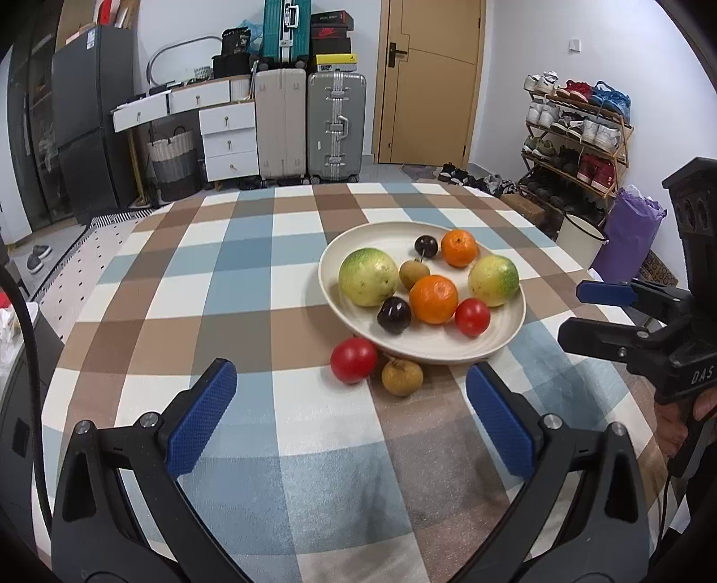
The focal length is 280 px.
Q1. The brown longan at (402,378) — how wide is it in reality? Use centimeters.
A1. 3.6 cm

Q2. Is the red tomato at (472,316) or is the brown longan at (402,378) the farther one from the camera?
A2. the red tomato

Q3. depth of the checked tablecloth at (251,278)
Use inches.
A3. 13.2 in

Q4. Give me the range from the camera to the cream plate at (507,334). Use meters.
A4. 0.251 m

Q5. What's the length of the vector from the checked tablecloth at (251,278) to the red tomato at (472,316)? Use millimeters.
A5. 262 mm

